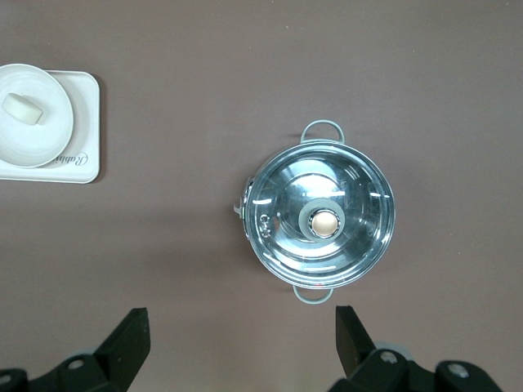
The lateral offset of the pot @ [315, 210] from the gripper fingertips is 0.09 meters to the right.
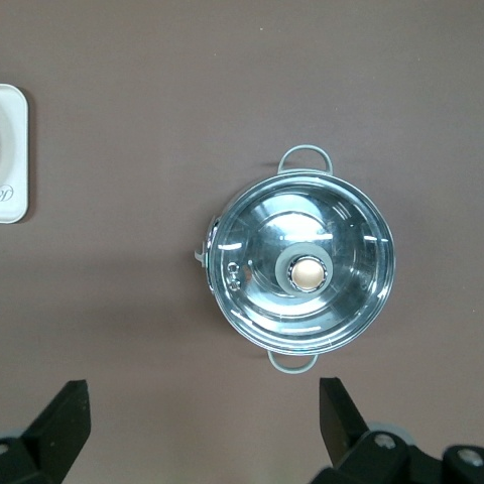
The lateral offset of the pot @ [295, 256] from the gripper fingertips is 0.09 meters to the right.
